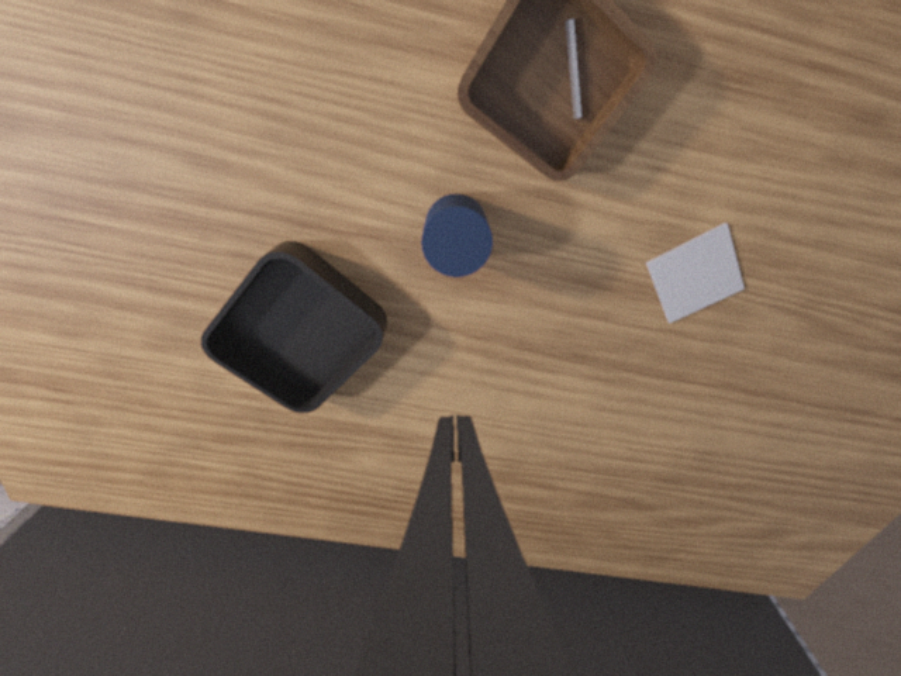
How far is the driver bit near (573,68) beyond where the jaws currently end, along the gripper axis?
Options: 484 millimeters | 230 millimeters | 334 millimeters
230 millimeters
Looking at the gripper, is the tile near (696,273) off to its left or its right?
Options: left | right
right
What's the fingertip-to-target distance if the target is the cylinder near (456,235)?
Options: 187 millimeters | 409 millimeters
187 millimeters
Give the horizontal offset in the image from the fingertips to the tray near (294,328).
Options: 148 millimeters to the left | 148 millimeters to the right
148 millimeters to the left
The tray near (542,83): left or right of the hand?
Options: right | left
right
Gripper needs to face the driver bit near (573,68). What's the shift across and up/down?
Options: 87 millimeters to the left and 119 millimeters up | 87 millimeters to the right and 119 millimeters down | 87 millimeters to the right and 119 millimeters up | 87 millimeters to the left and 119 millimeters down
87 millimeters to the right and 119 millimeters up
